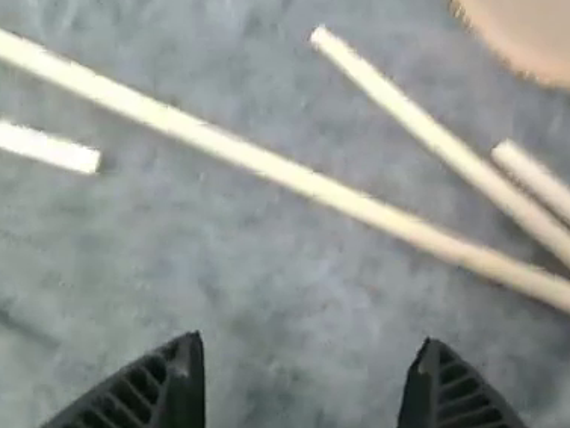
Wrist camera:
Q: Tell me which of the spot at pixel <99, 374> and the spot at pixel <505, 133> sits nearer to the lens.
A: The spot at pixel <99, 374>.
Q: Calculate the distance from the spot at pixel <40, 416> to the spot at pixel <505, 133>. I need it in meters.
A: 0.131 m.
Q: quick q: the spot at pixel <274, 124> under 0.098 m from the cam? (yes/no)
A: No.
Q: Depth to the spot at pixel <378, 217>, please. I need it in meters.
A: 0.168 m.
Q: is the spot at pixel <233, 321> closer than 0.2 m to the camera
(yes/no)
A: Yes.
